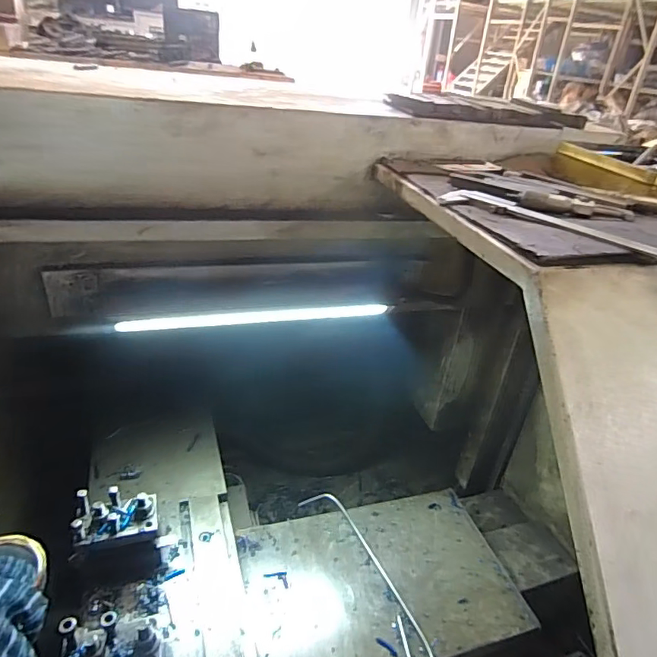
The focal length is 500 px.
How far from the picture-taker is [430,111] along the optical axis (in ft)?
2.178

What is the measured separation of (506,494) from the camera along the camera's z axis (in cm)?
111.4

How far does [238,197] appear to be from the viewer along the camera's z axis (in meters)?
0.635

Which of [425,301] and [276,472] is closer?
[425,301]

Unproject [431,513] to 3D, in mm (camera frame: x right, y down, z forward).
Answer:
(198, 354, 930)

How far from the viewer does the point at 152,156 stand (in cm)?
59.1

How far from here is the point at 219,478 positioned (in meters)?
0.843

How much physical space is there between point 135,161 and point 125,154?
0.040ft

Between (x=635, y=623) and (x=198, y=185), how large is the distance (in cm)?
60.6

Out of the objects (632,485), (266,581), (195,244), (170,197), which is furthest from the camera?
(266,581)

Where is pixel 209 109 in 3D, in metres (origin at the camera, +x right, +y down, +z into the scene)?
(-0.133, -0.247, 0.580)

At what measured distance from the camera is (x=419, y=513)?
3.044ft

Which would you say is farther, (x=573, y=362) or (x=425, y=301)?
(x=425, y=301)

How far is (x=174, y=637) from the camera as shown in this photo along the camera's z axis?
61.1cm

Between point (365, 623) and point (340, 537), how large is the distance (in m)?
0.154

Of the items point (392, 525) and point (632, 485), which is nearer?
point (632, 485)

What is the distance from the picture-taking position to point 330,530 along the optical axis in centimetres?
86.5

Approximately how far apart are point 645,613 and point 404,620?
479 millimetres

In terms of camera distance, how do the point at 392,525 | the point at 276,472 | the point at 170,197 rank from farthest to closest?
1. the point at 276,472
2. the point at 392,525
3. the point at 170,197

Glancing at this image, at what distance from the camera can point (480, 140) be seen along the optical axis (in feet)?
2.216

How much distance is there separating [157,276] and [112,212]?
0.353 feet

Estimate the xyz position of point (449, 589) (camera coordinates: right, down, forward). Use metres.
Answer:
(0.199, 0.427, 0.790)

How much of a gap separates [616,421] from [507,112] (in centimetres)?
49.4
